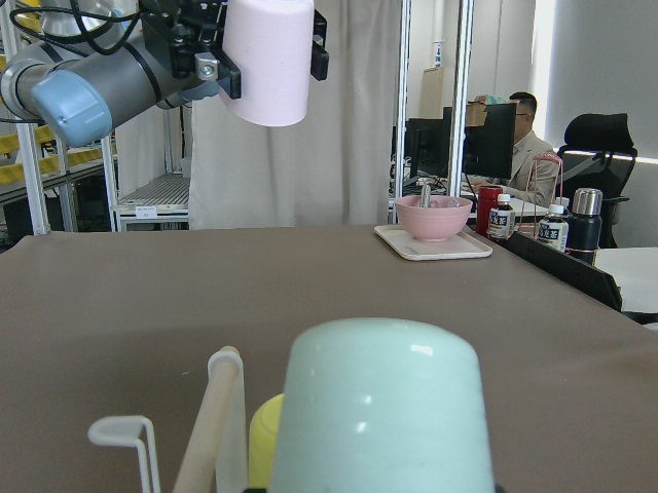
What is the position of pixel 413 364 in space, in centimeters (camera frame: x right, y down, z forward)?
(2.1, 3.0, 12.1)

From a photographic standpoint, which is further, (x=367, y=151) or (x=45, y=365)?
(x=367, y=151)

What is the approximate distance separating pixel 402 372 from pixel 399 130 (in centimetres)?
193.2

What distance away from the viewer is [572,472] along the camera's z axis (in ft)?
1.409

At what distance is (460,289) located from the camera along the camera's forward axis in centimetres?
88.4

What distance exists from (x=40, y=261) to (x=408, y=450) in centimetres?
117.0

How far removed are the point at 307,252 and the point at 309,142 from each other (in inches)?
35.08

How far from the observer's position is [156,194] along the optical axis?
85.10 inches

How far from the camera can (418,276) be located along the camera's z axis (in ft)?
3.137

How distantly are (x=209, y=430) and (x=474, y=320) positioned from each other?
1.977ft

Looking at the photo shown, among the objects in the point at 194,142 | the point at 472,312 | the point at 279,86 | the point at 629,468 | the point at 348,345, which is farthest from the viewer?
the point at 194,142

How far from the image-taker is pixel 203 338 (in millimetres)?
692

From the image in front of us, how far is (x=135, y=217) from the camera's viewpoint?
75.20 inches

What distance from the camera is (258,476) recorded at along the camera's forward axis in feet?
0.790

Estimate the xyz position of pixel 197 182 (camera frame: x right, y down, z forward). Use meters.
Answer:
(-0.527, -0.250, 1.893)

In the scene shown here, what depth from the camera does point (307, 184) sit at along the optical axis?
1.932 meters

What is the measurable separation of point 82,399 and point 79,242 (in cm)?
78.2

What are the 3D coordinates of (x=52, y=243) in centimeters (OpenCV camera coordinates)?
(-70.4, -0.3, 120.5)

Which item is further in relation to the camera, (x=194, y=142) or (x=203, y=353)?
(x=194, y=142)

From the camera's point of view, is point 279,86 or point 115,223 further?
point 115,223

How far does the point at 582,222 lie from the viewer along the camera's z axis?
1.083m

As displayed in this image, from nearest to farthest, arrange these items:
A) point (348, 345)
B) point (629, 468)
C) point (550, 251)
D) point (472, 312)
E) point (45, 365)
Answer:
1. point (348, 345)
2. point (629, 468)
3. point (45, 365)
4. point (472, 312)
5. point (550, 251)

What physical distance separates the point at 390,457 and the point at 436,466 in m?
0.010
